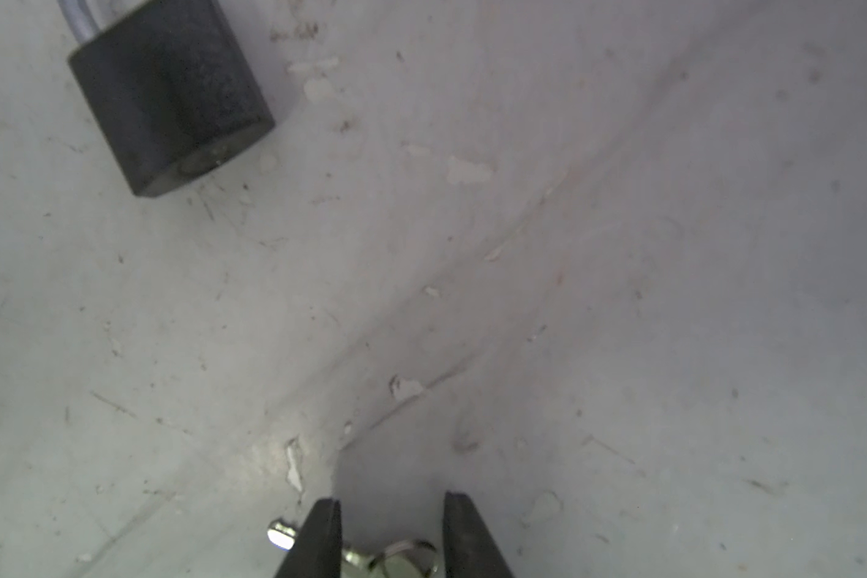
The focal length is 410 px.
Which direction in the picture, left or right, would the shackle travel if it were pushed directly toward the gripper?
Right
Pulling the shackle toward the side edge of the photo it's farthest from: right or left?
Right
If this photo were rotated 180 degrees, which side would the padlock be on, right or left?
Right
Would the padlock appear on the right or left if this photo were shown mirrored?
Right
